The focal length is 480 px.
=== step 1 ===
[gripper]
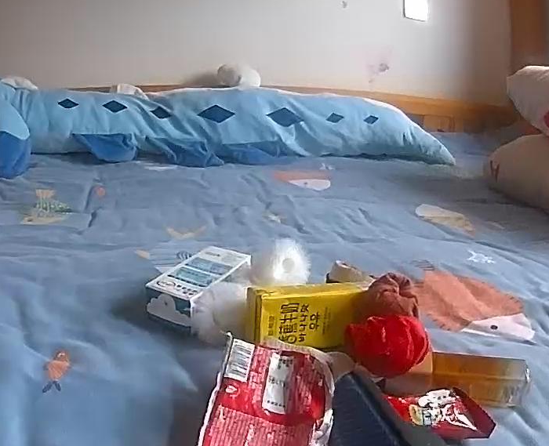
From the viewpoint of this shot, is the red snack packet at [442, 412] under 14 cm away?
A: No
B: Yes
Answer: A
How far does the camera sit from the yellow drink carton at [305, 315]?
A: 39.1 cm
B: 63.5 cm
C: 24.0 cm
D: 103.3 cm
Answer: A
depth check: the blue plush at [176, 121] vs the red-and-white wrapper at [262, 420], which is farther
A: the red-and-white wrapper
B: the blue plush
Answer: B
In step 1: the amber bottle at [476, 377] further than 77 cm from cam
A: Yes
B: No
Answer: B
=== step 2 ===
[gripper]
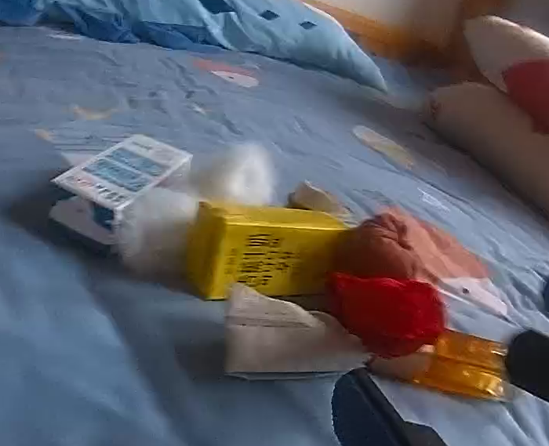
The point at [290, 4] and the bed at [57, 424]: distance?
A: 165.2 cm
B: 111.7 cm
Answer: B
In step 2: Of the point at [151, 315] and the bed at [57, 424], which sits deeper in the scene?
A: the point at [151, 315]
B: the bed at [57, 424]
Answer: A
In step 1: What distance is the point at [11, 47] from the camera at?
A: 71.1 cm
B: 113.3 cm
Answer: B
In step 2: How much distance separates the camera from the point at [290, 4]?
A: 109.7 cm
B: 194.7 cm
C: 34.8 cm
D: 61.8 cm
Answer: A
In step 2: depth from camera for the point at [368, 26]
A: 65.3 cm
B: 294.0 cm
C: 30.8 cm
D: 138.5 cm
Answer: D
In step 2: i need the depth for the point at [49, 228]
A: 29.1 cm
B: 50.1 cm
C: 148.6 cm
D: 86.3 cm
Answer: A
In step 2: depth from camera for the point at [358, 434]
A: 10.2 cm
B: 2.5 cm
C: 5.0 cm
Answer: A
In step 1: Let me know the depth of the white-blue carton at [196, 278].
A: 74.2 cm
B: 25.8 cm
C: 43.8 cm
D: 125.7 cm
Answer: C
